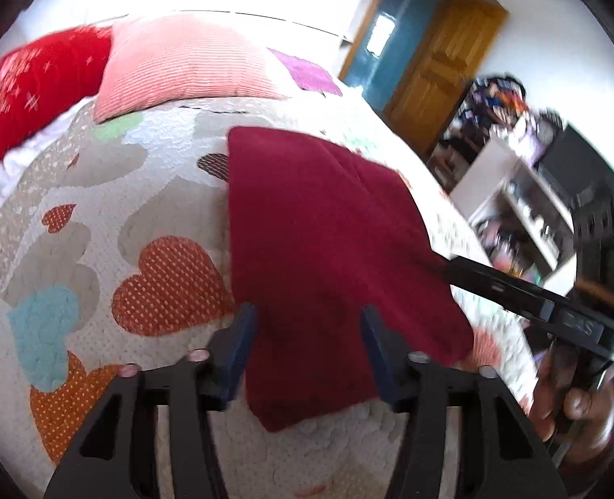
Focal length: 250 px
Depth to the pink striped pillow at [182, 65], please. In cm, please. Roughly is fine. 29 centimeters.
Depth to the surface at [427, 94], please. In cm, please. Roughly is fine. 211 centimeters.
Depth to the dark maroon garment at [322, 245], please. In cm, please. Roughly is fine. 19 centimeters.
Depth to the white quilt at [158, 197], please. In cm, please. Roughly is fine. 21 centimeters.
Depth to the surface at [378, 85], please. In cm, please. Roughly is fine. 261 centimeters.
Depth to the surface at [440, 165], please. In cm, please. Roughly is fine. 197 centimeters.
